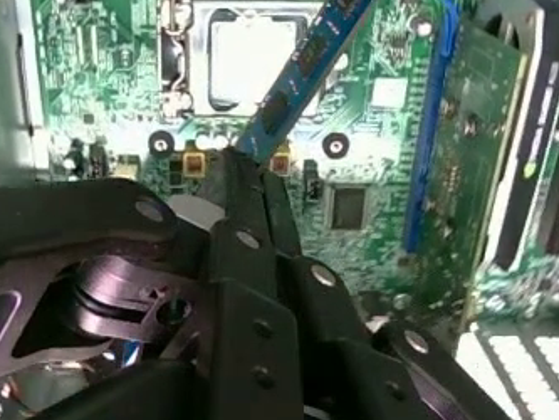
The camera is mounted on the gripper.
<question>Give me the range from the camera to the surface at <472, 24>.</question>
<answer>0.248 m.</answer>
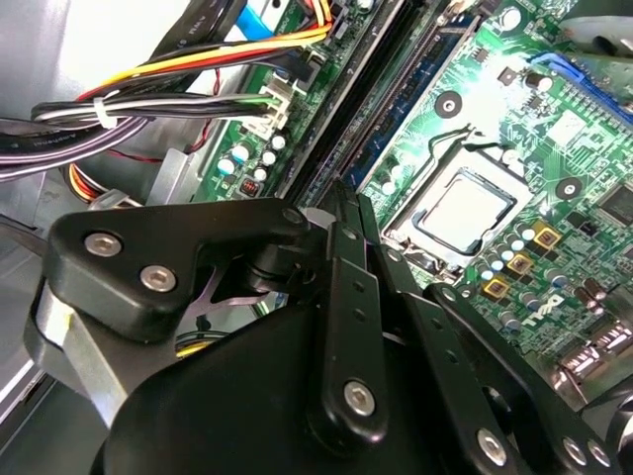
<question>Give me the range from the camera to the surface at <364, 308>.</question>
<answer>0.089 m.</answer>
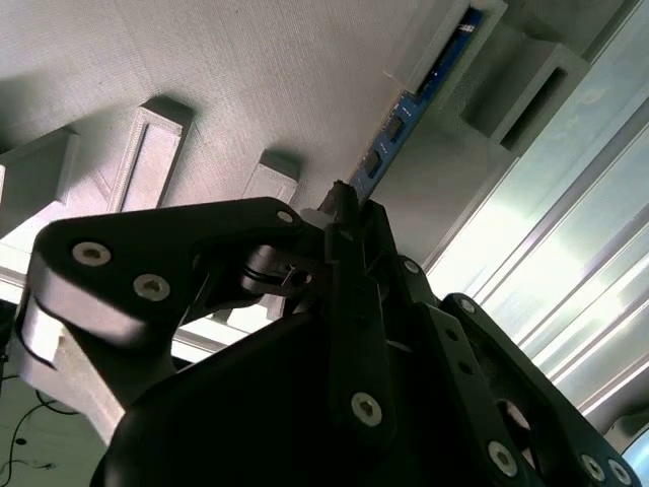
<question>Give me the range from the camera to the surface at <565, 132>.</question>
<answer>0.166 m.</answer>
